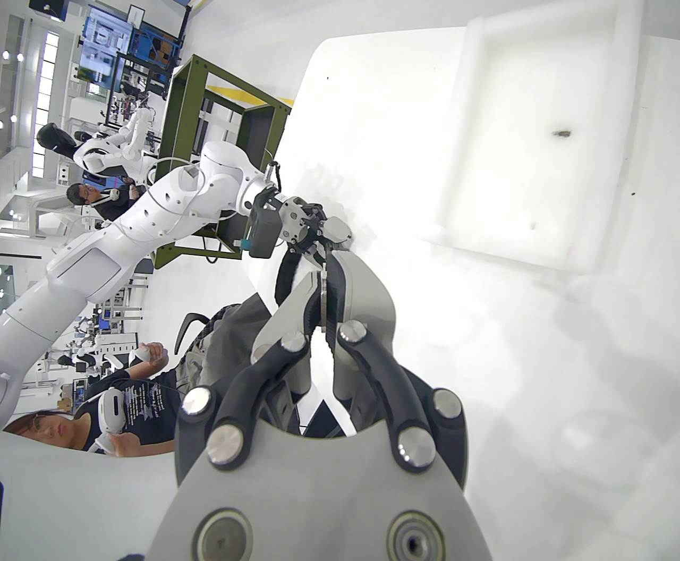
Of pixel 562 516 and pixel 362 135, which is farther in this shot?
pixel 362 135

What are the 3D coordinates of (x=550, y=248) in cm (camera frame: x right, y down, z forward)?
(20.9, -2.1, 22.3)

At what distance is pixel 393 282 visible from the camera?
36.7 centimetres

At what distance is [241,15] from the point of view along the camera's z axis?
260.7cm

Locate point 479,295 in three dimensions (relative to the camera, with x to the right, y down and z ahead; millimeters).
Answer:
(173, 27, 280)

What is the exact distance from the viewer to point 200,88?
79.9cm

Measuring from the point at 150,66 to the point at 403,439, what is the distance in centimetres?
630.3

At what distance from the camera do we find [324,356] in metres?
0.463

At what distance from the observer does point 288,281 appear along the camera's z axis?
54.4 cm

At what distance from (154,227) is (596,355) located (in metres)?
0.578

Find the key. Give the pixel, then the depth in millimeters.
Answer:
(322, 287), 117 millimeters

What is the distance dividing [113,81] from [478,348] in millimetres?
6171

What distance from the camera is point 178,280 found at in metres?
3.285

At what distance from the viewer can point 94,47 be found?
12.222ft

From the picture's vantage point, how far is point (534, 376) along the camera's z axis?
0.771 ft

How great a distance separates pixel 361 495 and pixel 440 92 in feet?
1.412

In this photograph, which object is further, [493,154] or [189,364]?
[189,364]

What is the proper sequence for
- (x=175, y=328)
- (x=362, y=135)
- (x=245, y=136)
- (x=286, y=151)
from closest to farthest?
1. (x=362, y=135)
2. (x=286, y=151)
3. (x=245, y=136)
4. (x=175, y=328)
